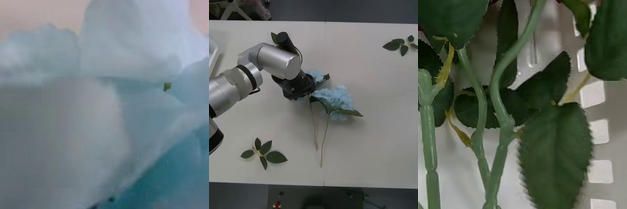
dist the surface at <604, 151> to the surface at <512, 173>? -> 60 mm
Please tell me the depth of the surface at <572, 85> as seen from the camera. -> 221 mm
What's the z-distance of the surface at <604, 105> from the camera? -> 196 mm
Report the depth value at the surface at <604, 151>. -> 195 mm
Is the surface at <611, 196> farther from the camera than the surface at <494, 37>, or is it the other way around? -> the surface at <494, 37>
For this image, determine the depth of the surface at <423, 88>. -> 128 mm
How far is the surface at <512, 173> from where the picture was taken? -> 201 mm
